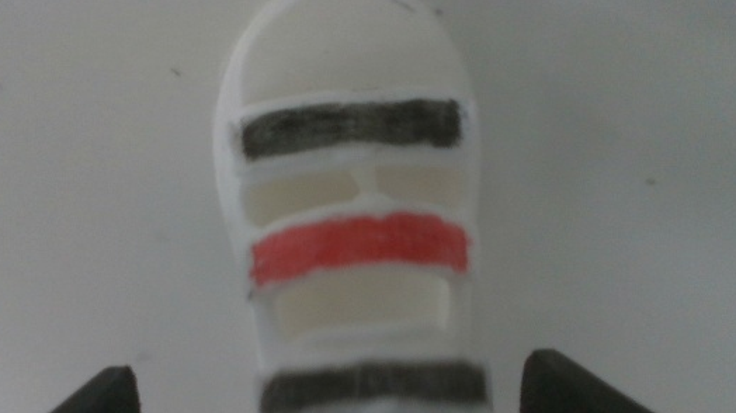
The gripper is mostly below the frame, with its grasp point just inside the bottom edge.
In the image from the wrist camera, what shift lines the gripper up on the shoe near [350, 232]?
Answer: 3 millimeters to the right / 29 millimeters up
